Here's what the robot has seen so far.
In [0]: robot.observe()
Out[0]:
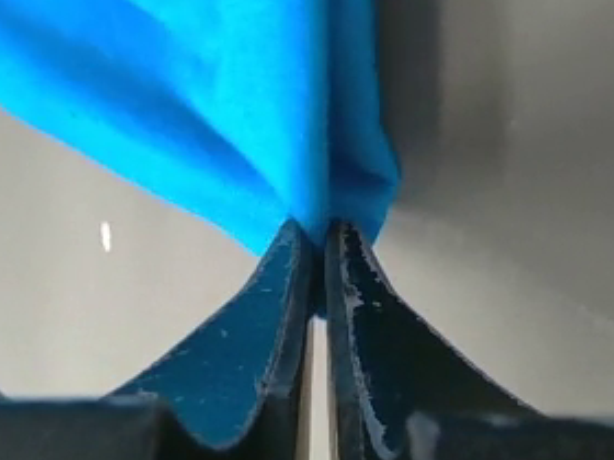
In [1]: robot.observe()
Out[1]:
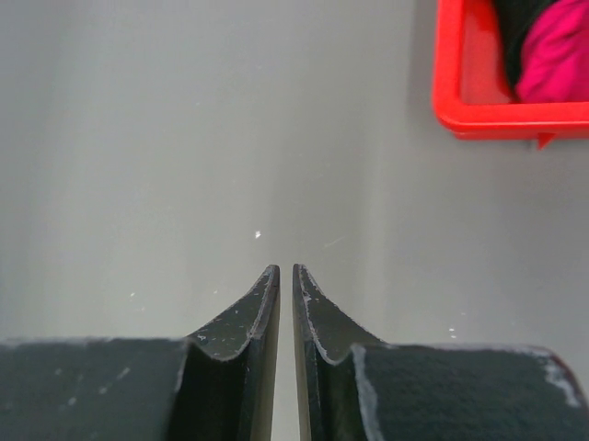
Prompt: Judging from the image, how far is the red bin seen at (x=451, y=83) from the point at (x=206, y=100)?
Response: 24.7cm.

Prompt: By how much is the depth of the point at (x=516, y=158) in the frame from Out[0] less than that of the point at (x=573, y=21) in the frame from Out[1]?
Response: 10.5cm.

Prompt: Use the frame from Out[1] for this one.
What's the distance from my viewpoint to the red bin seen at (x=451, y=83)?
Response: 22.0cm.

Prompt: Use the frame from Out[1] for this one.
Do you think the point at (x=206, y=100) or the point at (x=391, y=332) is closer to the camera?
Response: The point at (x=391, y=332).

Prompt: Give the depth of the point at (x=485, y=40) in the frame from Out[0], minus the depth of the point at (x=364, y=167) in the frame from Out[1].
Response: -18.0cm.

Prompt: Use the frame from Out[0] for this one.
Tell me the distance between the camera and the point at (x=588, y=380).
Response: 15.1cm.

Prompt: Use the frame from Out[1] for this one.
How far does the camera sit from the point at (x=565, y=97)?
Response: 23.9cm.

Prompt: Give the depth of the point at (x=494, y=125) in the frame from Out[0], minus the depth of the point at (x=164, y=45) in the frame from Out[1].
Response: -26.6cm.

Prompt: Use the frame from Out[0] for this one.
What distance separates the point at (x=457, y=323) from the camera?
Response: 16.4cm.

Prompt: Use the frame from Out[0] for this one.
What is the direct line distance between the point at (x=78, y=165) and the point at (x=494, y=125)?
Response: 12.5cm.

